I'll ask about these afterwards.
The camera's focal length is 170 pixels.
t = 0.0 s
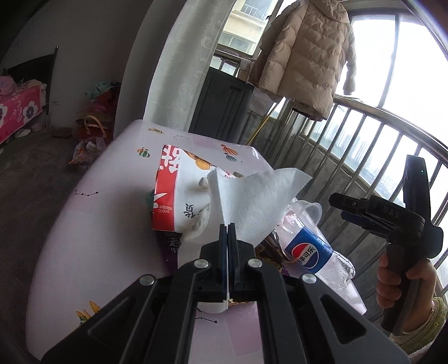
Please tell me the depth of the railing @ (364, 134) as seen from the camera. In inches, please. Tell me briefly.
Depth: 29.0 inches.
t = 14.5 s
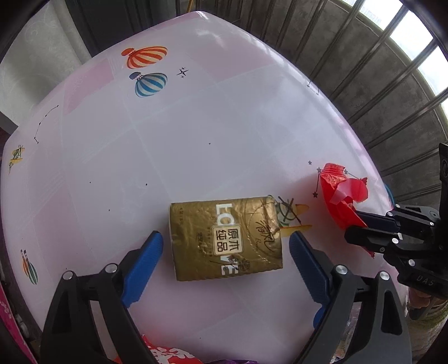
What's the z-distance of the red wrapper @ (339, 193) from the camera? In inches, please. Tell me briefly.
Looks like 4.5 inches.
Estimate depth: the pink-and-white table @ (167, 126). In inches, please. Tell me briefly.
That's 5.9 inches.
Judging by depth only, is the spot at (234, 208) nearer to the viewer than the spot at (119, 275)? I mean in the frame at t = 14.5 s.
No.
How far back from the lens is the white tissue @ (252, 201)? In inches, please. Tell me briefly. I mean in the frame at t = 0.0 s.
Depth: 6.4 inches.
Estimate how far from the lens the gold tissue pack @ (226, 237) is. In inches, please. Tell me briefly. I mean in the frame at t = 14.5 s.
I'd estimate 4.2 inches.
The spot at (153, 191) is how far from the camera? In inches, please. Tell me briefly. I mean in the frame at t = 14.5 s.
I'd say 5.4 inches.
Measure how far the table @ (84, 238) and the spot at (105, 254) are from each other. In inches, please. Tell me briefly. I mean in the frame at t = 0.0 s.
~1.7 inches
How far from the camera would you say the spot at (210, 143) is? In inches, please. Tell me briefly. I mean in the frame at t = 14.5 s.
Roughly 5.9 inches.
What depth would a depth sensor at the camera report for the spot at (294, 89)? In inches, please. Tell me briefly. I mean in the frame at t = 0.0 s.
The spot at (294, 89) sits about 29.4 inches away.
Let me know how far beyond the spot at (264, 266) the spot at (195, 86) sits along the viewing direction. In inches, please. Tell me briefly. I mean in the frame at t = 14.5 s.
by 2.3 inches
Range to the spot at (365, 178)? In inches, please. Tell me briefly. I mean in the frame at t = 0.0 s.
Roughly 29.8 inches from the viewpoint.
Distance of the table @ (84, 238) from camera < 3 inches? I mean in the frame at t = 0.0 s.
No.
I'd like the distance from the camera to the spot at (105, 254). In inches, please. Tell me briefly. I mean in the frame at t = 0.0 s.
Estimated at 6.8 inches.
